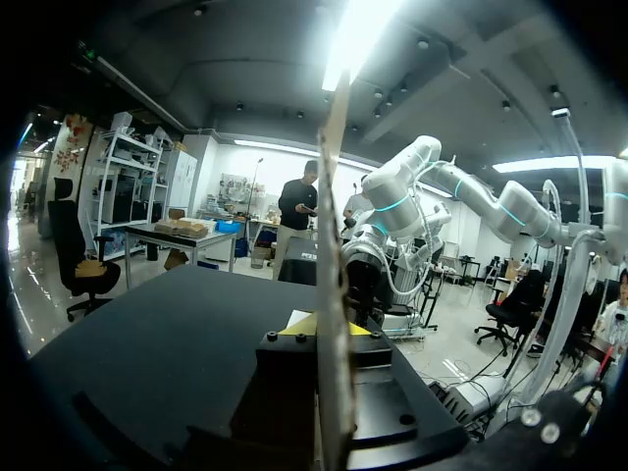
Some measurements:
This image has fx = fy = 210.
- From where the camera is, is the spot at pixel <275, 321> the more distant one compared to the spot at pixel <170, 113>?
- No
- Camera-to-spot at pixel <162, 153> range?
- 2.6 m
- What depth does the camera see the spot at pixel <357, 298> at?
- 0.4 m
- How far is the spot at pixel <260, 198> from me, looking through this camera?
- 4.6 m
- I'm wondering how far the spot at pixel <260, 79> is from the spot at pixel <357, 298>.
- 3.9 m
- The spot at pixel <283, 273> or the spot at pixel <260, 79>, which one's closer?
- The spot at pixel <283, 273>
